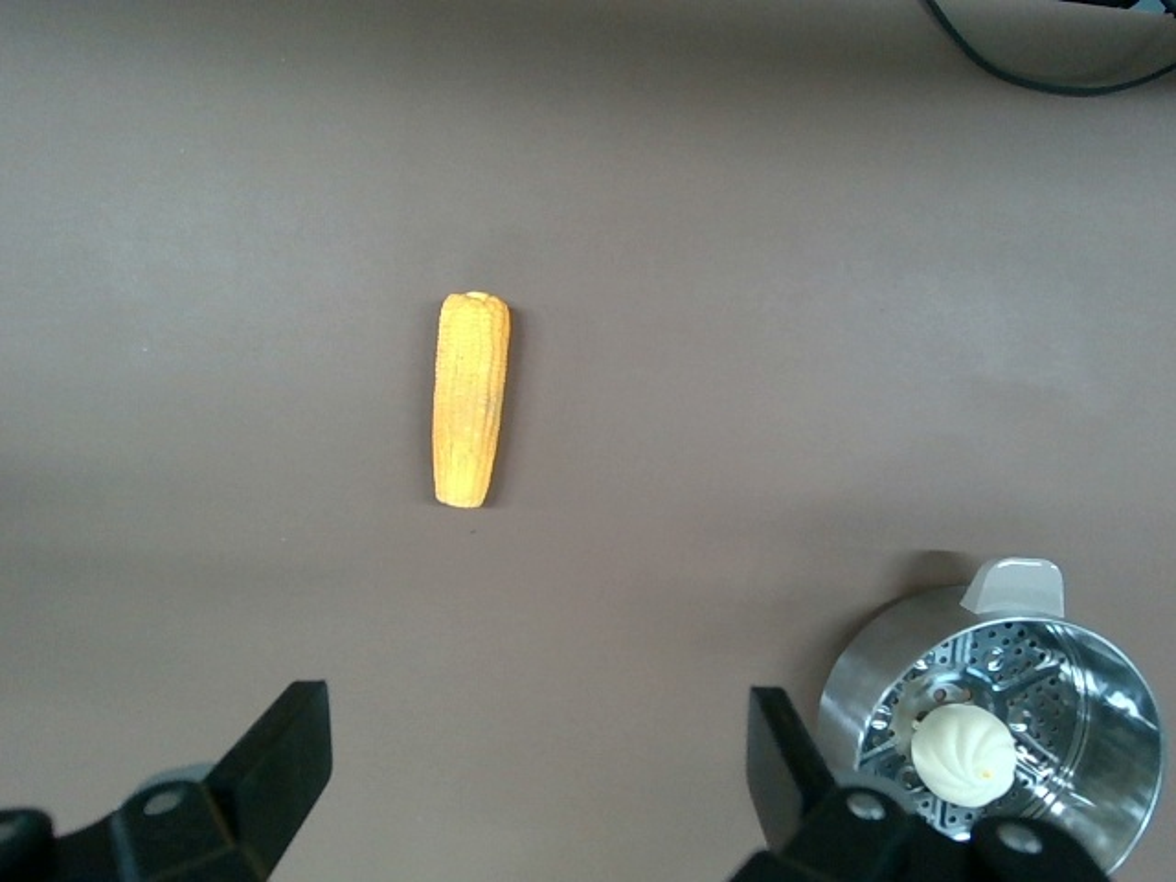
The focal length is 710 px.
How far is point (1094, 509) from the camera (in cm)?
58.4
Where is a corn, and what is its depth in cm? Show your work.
Location: (474, 320)
Edges: (458, 506), (477, 292)
Size in the image = sqrt((477 - 458)**2 + (506 - 292)**2) = 215 px
Actual size ~ 15.4 cm
Distance = focal length * actual size / size in the image = 710 * 15.4 / 215 = 50.9 cm
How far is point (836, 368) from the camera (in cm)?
55.7
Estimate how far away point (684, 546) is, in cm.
56.8
